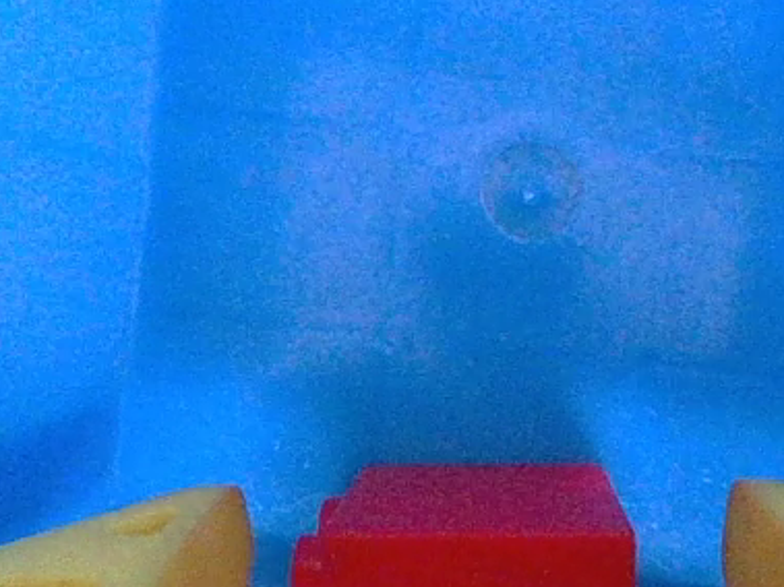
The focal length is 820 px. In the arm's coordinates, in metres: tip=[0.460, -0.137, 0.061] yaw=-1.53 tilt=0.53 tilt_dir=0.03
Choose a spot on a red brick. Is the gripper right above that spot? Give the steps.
Red brick: at (466, 585)
Going straight down, the gripper lands at: (482, 511)
Error right in the image ≈ -0.002 m
Error up in the image ≈ -0.008 m
Image right, in the arm's axes = (cos(yaw), sin(yaw)) = (cos(-1.53), sin(-1.53)) = (0.041, -0.999)
Image up, in the arm's axes = (-sin(yaw), cos(yaw)) = (0.999, 0.041)
Move = error right * image right + error up * image up = -0.002 * (0.041, -0.999) + (-0.008) * (0.999, 0.041) = (-0.008, 0.002) m
Goal = tip + move = (0.460, -0.137) + (-0.008, 0.002) = (0.452, -0.135) m
Length of the move = sqrt((-0.008)^2 + 0.002^2) = 0.008 m
Lined up (within 0.02 m)? 0.008 < 0.02, so yes
